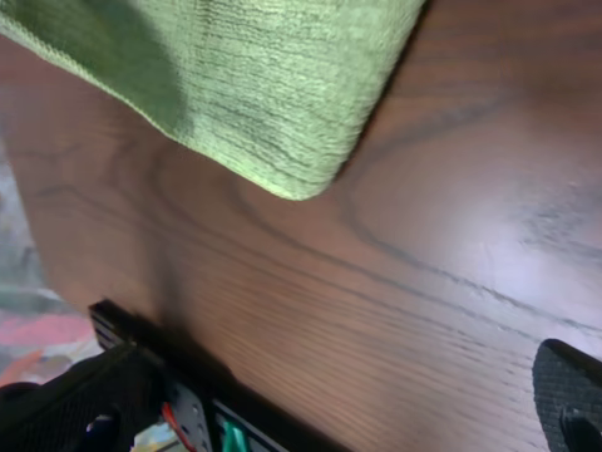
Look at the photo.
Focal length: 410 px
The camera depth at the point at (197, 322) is thirty-six centimetres.
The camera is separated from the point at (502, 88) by thirteen centimetres.
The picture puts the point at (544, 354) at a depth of nine centimetres.
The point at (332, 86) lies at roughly eighteen centimetres from the camera.
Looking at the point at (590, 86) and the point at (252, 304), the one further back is the point at (252, 304).
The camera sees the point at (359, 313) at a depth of twenty-one centimetres.
